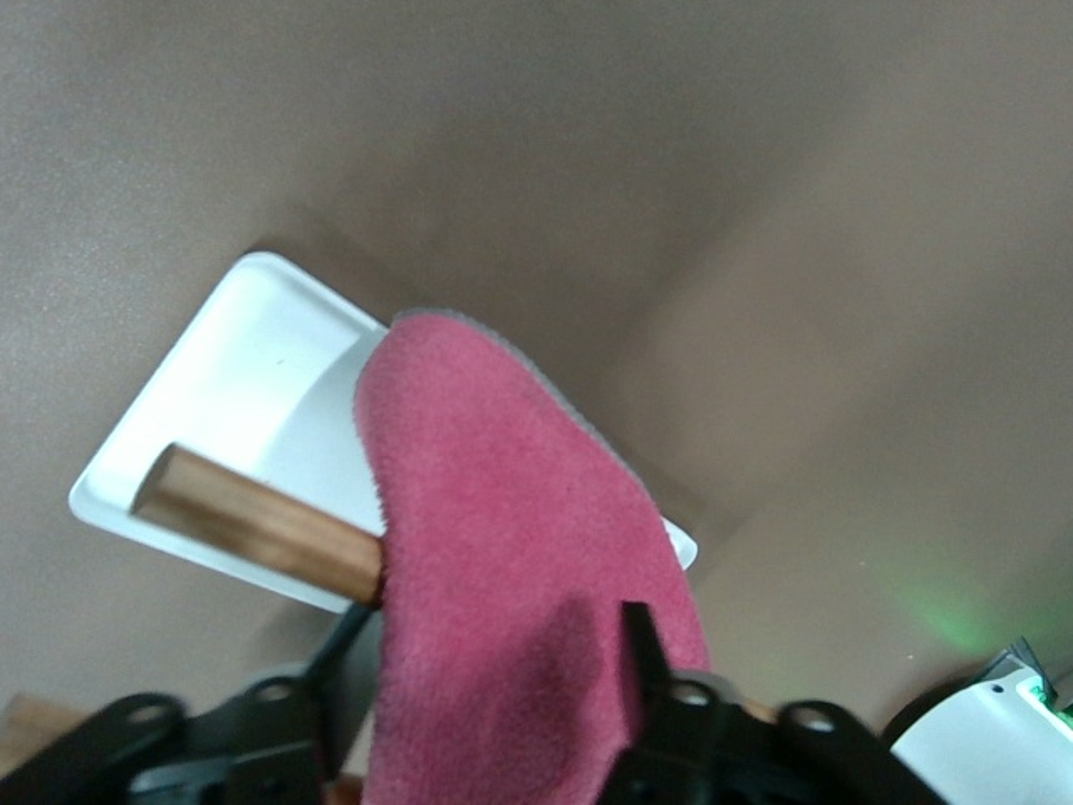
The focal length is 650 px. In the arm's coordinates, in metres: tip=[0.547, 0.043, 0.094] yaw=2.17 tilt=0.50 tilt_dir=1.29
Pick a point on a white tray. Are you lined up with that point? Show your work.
White tray: pixel (252, 389)
Where the gripper would land: (500, 655)
Error right in the picture ≈ -0.054 m
Error up in the picture ≈ 0.042 m
Picture right, in the arm's axes = (cos(yaw), sin(yaw)) = (cos(2.17), sin(2.17)) = (-0.564, 0.826)
Picture up, in the arm's axes = (-sin(yaw), cos(yaw)) = (-0.826, -0.564)
Move = error right × picture right + error up × picture up = -0.054 × (-0.564, 0.826) + 0.042 × (-0.826, -0.564) = (-0.004, -0.068) m
Target = tip + move = (0.547, 0.043) + (-0.004, -0.068) = (0.543, -0.025) m
Distance to move = √((-0.004)² + (-0.068)²) = 0.068 m
Lined up (within 0.02 m)? 0.068 ≥ 0.02, so no
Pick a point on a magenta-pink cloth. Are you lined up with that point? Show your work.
Magenta-pink cloth: pixel (523, 532)
Where the gripper would land: (500, 655)
Error right in the picture ≈ 0.011 m
Error up in the picture ≈ 0.028 m
Picture right, in the arm's axes = (cos(yaw), sin(yaw)) = (cos(2.17), sin(2.17)) = (-0.564, 0.826)
Picture up, in the arm's axes = (-sin(yaw), cos(yaw)) = (-0.826, -0.564)
Move = error right × picture right + error up × picture up = 0.011 × (-0.564, 0.826) + 0.028 × (-0.826, -0.564) = (-0.029, -0.007) m
Target = tip + move = (0.547, 0.043) + (-0.029, -0.007) = (0.518, 0.036) m
Distance to move = √((-0.029)² + (-0.007)²) = 0.030 m
Lined up (within 0.02 m)? 0.030 ≥ 0.02, so no
